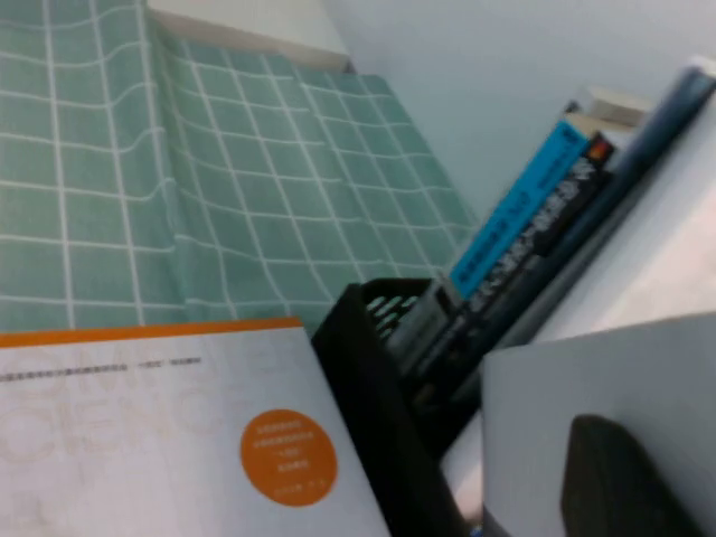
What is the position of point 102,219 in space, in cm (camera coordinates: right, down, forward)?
(-17.0, -3.9, 46.9)

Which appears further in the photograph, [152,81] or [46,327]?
[152,81]

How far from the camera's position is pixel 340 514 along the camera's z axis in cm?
33.4

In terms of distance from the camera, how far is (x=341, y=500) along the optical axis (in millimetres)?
339

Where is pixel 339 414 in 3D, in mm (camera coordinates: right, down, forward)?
(-5, 78, 380)

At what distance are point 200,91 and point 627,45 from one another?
0.381 m

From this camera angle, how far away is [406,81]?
2.564ft

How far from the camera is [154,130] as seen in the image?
541mm

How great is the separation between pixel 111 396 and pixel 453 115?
1.690 feet

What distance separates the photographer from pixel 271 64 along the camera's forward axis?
2.427 feet

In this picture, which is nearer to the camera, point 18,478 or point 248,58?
point 18,478

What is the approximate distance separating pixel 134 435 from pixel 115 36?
418 mm

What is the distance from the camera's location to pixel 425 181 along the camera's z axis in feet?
2.338

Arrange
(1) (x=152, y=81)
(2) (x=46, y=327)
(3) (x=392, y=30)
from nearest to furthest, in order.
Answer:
(2) (x=46, y=327) < (1) (x=152, y=81) < (3) (x=392, y=30)

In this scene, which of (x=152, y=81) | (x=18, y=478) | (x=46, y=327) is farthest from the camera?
(x=152, y=81)

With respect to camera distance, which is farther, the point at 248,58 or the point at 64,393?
the point at 248,58

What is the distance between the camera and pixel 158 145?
0.535 metres

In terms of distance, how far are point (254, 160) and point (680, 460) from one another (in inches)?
21.52

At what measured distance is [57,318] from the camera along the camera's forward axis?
403 mm

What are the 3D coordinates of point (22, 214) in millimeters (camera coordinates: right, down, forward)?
(-212, -41, 444)

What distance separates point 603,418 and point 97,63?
576 mm

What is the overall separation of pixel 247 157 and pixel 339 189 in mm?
91

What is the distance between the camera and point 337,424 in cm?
37.3
